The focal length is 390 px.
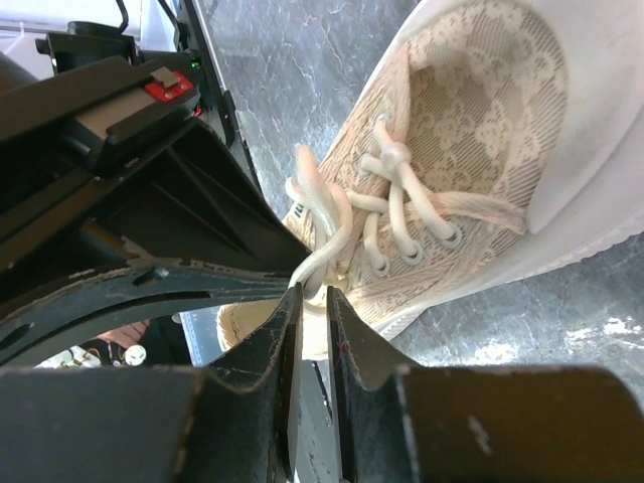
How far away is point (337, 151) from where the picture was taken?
0.529ft

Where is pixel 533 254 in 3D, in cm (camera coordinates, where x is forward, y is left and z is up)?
(11.1, -6.1, -0.3)

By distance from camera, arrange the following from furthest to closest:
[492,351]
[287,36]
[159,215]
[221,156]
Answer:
[287,36] > [492,351] > [221,156] > [159,215]

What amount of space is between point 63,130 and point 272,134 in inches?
9.52

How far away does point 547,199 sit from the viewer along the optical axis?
0.321 ft

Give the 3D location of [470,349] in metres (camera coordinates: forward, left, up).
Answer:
(0.188, -0.072, -0.051)

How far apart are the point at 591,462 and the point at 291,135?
0.291 m

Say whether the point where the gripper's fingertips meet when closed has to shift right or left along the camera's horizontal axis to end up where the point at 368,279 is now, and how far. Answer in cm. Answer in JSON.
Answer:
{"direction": "right", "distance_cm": 2.0}

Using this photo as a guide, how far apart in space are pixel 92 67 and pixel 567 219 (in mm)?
134

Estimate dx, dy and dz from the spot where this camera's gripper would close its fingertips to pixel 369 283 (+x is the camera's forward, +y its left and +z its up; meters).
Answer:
(-0.001, -0.020, 0.005)

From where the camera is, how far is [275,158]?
33.3 cm

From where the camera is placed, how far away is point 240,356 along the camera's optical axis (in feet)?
0.282

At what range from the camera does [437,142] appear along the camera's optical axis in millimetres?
139

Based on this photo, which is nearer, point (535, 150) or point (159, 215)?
point (535, 150)

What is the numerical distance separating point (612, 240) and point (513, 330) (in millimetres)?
64

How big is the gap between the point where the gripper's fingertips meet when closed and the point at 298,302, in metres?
0.019

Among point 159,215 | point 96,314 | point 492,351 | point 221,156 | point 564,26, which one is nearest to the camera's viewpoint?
point 564,26

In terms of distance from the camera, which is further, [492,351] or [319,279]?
[492,351]

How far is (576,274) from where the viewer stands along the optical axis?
0.140 metres

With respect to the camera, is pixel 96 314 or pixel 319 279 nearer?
pixel 96 314

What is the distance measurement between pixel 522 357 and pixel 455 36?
129 mm

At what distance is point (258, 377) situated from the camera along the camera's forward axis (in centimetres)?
7.1

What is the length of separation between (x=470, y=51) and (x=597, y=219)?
56mm

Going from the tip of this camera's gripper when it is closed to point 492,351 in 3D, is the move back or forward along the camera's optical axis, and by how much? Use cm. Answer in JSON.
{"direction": "forward", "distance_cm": 2.8}

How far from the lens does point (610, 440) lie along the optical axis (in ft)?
0.102

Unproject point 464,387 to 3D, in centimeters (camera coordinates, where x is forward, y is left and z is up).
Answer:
(3.4, -1.3, -1.3)

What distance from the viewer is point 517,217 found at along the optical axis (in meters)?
0.106
